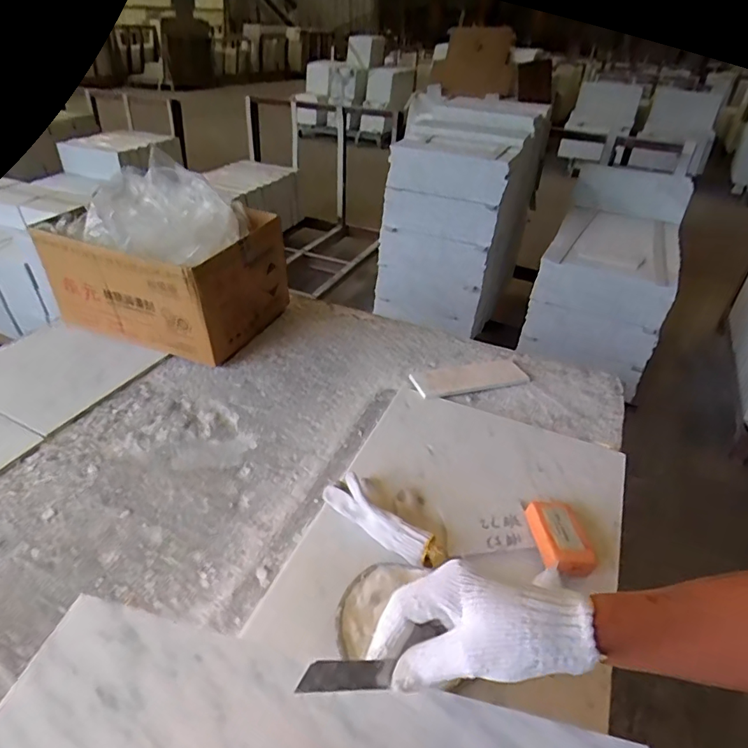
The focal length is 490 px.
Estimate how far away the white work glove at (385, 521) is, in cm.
66.8
